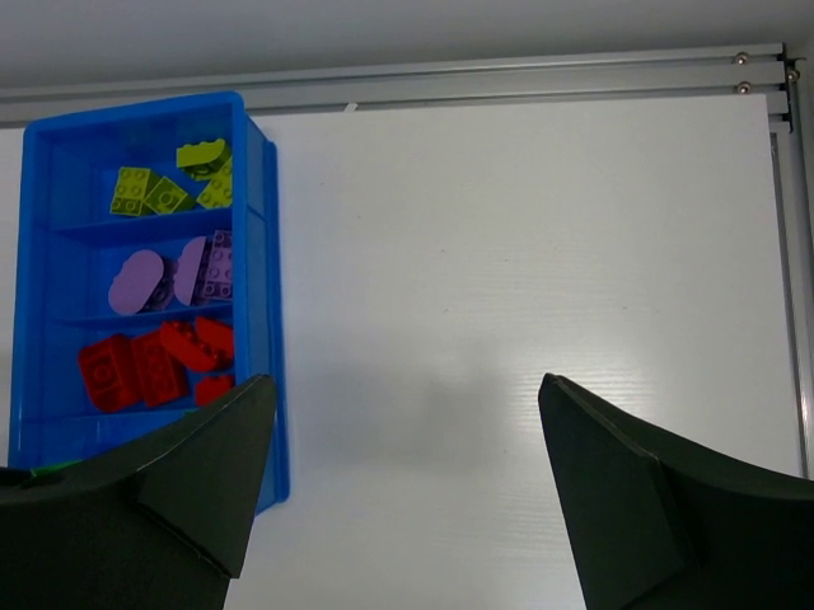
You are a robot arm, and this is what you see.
Do you know how wide the purple lego at (143, 285) is? (Unit: centimeters)
=> approximately 5.1 centimetres
What's the depth to the purple lego at (143, 285)? (Unit: centimeters)
=> approximately 44.3 centimetres
